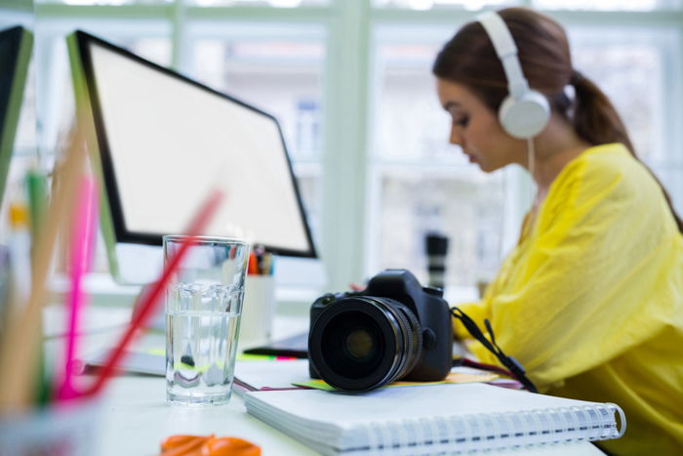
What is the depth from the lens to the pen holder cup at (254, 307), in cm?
88.1
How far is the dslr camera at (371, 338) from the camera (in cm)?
51.3
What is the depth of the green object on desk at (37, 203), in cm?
19.7
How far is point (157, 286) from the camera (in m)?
0.204
